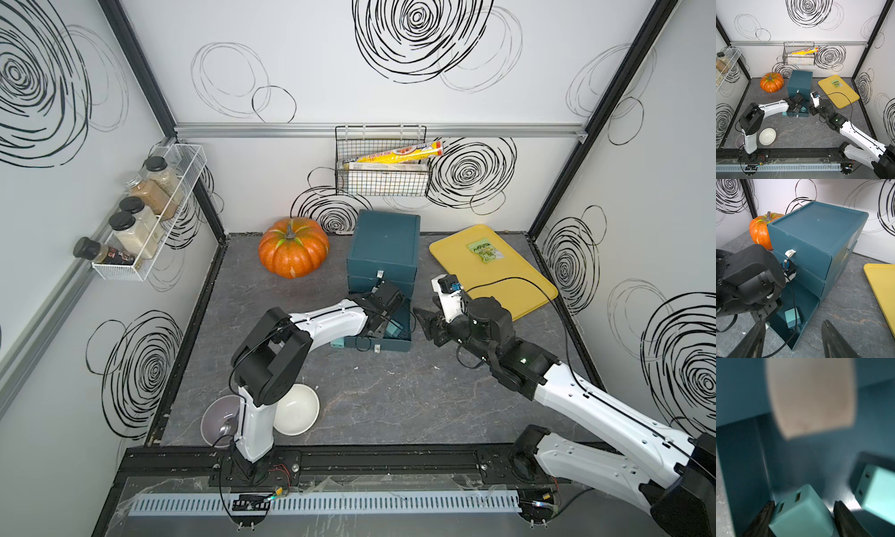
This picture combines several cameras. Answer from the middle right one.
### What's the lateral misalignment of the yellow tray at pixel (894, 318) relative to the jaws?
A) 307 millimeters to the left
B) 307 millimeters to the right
B) 307 millimeters to the right

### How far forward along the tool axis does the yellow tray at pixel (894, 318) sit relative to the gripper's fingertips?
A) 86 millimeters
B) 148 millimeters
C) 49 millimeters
B) 148 millimeters

